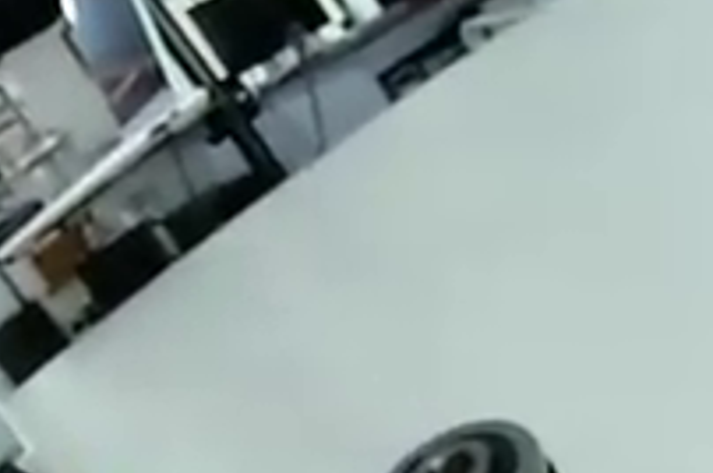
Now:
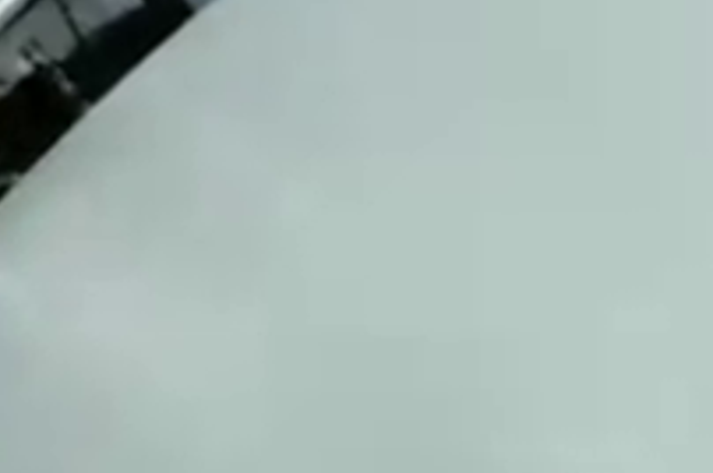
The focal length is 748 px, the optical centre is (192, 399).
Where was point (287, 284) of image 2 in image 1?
[328, 362]
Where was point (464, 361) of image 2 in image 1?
[436, 396]
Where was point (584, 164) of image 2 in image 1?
[543, 275]
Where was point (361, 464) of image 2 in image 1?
[359, 457]
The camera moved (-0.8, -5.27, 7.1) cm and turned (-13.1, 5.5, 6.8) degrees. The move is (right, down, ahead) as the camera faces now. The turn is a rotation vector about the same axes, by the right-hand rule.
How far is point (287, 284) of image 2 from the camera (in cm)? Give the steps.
Match in image 1: (328, 362)
Lens distortion: small
Without the rotation = (328, 362) rotated by (13.1, -5.5, -6.8) degrees = (243, 175)
Disparity in y = 175 - 284 = -109 px
Pixels from centre = 175 - 399 = -224 px
Depth = (focal length * move down - pixels from centre * move ahead) / disparity = (748 * (-5.27) - (-224) * 7.1) / (-109) = (-3941.96 - (-1590.4)) / (-109) = -2351.56 / (-109) = 21.6 cm
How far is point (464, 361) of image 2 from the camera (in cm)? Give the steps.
Match in image 1: (436, 396)
Lens distortion: too large to triangulate
Estimated depth: about 15.6 cm
